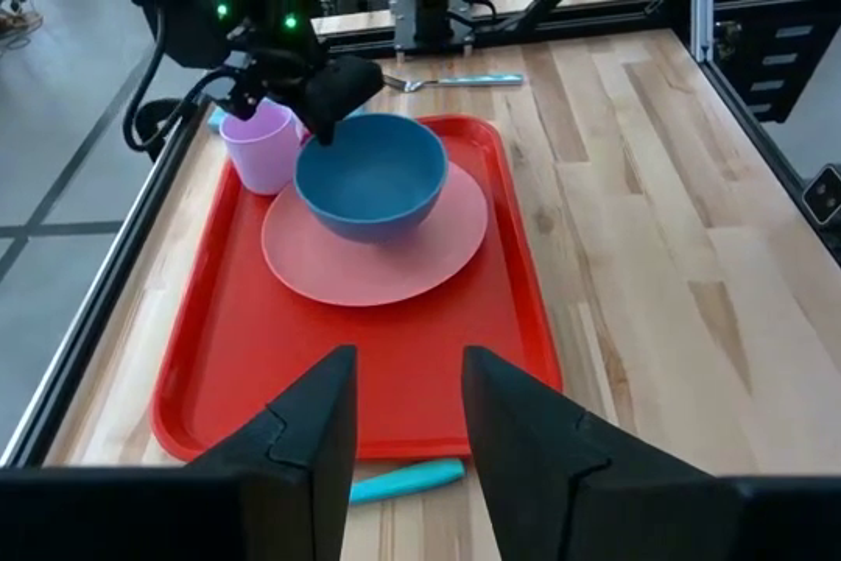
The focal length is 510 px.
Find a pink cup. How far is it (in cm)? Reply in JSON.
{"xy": [262, 139], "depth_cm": 56.5}
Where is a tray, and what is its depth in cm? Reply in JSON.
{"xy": [254, 334], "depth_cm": 49.9}
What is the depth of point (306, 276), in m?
0.524
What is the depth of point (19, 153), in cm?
250.3
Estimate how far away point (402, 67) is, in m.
0.794
